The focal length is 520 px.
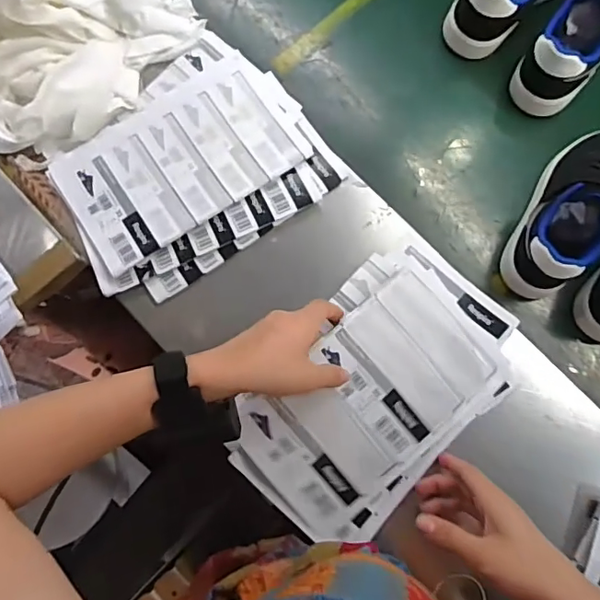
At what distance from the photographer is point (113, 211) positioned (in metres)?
0.531

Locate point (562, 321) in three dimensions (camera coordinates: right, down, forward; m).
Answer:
(0.281, 0.023, 0.560)

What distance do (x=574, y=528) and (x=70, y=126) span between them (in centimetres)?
62.9

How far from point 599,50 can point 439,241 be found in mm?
250

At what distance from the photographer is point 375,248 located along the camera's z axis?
53.1 cm

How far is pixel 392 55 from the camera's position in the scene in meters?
0.615

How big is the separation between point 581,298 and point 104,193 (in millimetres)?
502

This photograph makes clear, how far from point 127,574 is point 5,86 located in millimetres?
920

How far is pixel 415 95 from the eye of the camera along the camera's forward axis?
614mm

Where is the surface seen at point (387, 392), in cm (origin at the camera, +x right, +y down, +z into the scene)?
(8.1, 8.5, 48.3)

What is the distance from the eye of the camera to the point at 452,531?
1.336 ft

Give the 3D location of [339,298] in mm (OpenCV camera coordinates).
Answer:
(39, -1, 518)

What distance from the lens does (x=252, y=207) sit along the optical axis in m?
0.530

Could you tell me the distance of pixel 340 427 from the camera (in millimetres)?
476

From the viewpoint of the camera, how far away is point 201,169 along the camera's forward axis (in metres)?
0.539

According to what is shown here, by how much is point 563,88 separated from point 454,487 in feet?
1.403

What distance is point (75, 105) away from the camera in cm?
52.9

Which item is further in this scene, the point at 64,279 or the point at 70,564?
the point at 70,564

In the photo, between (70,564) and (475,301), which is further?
(70,564)

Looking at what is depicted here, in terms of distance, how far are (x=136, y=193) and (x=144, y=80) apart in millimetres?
134

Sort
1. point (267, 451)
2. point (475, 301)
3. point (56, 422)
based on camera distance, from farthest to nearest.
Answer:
1. point (475, 301)
2. point (267, 451)
3. point (56, 422)

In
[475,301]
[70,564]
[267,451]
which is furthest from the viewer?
[70,564]

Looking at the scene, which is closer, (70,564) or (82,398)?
(82,398)
